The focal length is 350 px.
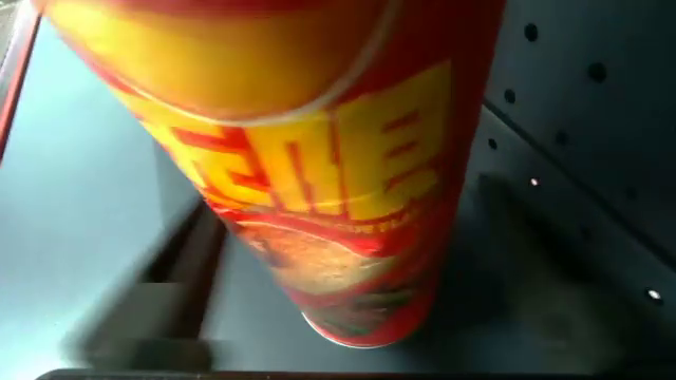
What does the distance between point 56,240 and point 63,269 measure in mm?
26

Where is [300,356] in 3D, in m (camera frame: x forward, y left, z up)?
(0.155, 0.016, -0.076)

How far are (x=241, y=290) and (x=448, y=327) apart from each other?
4.00 inches

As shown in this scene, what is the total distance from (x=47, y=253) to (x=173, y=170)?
89 millimetres

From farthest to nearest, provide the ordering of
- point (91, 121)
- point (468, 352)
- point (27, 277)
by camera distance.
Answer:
point (91, 121) > point (27, 277) > point (468, 352)

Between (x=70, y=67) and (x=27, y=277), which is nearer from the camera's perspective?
(x=27, y=277)

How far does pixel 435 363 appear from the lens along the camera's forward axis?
0.142m

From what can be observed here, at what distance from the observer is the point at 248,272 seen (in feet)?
0.594

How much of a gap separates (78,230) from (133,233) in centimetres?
4.2

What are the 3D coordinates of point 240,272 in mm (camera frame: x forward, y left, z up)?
(181, 50, -44)

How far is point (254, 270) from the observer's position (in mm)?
181

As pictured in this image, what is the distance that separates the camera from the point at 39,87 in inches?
13.37

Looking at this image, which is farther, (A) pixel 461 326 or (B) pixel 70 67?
(B) pixel 70 67

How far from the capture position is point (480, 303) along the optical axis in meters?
0.148

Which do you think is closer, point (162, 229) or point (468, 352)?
point (468, 352)

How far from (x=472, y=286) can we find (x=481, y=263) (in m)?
0.012

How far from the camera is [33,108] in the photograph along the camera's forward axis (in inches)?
12.47

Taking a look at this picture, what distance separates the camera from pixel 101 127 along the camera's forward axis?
10.79 inches

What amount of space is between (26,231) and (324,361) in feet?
0.704

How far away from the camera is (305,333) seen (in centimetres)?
16.1

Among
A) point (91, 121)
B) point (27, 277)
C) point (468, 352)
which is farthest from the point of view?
point (91, 121)

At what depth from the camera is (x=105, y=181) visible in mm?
236

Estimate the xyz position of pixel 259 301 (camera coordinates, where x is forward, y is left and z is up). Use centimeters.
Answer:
(17.2, 3.8, -5.6)
